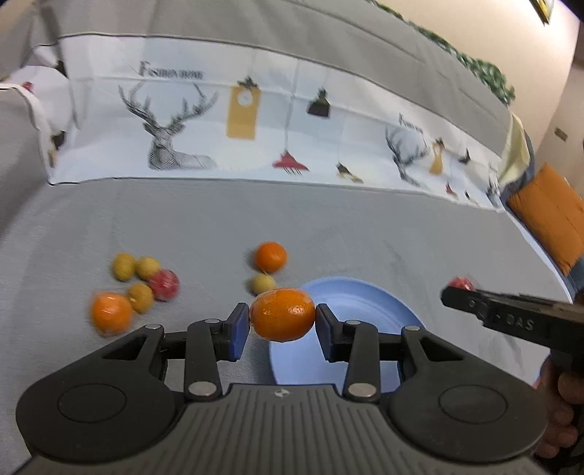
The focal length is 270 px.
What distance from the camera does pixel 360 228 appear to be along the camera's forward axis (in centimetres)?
44.6

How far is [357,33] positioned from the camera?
47.5 cm

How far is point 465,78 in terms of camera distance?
63.3 centimetres

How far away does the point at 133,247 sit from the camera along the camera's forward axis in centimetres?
28.3

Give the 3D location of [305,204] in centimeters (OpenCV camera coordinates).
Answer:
(3.5, -6.5, 45.2)

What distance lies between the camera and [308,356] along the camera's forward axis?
248 mm

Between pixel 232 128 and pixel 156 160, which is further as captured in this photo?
pixel 232 128

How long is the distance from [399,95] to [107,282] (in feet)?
2.419

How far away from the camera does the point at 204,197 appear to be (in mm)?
390

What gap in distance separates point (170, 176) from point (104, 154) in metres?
0.144

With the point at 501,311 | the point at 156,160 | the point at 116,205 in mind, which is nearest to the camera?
the point at 501,311

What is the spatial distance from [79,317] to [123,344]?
190mm

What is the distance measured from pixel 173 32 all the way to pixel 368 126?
19.44 inches

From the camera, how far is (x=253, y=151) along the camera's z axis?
0.518 m

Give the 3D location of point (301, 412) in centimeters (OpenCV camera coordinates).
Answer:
(0.4, 3.8, 5.3)

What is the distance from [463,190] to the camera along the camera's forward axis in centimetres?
84.4

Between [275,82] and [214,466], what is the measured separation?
58.6 cm

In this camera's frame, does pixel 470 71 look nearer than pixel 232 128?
No

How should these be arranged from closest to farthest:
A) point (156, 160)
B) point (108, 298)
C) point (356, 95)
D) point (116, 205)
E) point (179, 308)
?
1. point (108, 298)
2. point (179, 308)
3. point (116, 205)
4. point (156, 160)
5. point (356, 95)

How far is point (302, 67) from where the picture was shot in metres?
0.487

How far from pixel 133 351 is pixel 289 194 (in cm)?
40.6

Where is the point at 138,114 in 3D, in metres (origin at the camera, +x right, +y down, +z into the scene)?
(-0.270, -0.239, 0.410)
